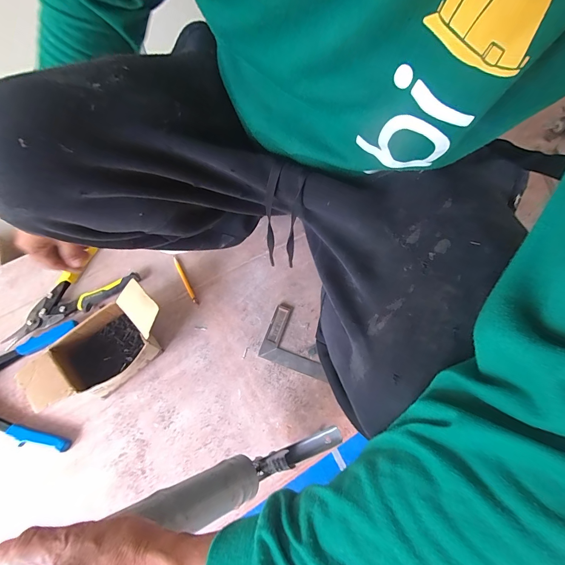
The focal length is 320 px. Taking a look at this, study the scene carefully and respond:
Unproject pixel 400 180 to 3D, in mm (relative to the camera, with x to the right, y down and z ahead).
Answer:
(106, -92, 289)

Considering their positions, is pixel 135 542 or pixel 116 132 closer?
pixel 135 542

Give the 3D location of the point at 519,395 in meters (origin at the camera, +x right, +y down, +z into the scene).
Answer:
(0.104, 0.050, 0.141)

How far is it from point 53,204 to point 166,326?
36.4 centimetres

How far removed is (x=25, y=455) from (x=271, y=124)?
23.97 inches

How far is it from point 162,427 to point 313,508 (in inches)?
16.49

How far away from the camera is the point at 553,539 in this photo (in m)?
0.125

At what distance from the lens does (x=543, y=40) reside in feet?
0.472

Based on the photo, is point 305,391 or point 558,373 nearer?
point 558,373

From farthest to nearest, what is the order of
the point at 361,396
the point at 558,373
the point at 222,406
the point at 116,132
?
the point at 222,406
the point at 116,132
the point at 361,396
the point at 558,373

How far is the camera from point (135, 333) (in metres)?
0.553

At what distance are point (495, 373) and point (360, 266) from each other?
131mm

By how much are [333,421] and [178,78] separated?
0.523m

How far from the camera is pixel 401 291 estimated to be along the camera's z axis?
0.232 meters

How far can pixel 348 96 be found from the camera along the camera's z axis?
0.790ft

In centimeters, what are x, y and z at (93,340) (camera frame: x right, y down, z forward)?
(-32.0, 9.9, 54.5)

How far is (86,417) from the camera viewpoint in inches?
20.90

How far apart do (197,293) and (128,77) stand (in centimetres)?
39.2

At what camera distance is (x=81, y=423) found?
528 millimetres

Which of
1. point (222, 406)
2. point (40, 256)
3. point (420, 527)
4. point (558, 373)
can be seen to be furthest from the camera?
point (222, 406)

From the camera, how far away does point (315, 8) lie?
0.197 metres

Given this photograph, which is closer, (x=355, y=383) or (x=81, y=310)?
(x=355, y=383)

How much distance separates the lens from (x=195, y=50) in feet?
1.177
